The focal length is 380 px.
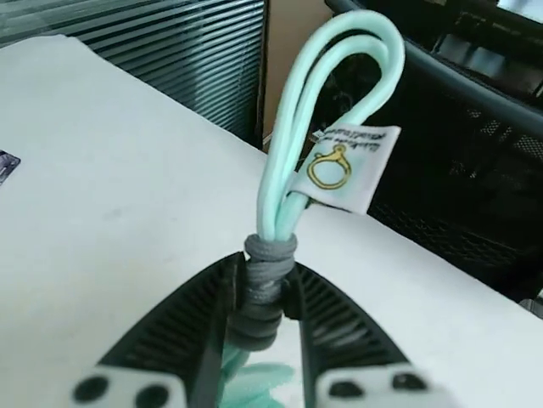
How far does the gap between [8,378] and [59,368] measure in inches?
1.47

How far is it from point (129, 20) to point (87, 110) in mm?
355

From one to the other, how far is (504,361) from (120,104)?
56.7cm

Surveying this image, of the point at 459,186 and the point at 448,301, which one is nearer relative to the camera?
the point at 448,301

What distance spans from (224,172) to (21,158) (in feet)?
0.775

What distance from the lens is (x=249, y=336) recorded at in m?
0.133

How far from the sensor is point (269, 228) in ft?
0.436

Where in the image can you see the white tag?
(344, 166)

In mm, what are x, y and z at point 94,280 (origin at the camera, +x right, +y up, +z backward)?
(-177, -72, -368)

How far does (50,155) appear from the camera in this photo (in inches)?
18.18

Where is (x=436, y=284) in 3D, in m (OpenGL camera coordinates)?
(0.179, -0.091, -0.438)

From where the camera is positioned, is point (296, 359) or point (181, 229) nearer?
point (296, 359)

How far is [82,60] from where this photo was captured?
1.975ft

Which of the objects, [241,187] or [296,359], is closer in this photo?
[296,359]

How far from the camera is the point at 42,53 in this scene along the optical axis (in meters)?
0.594

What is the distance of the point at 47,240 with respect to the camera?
0.387 metres

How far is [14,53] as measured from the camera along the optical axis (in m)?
0.583

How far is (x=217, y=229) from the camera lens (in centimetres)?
43.4
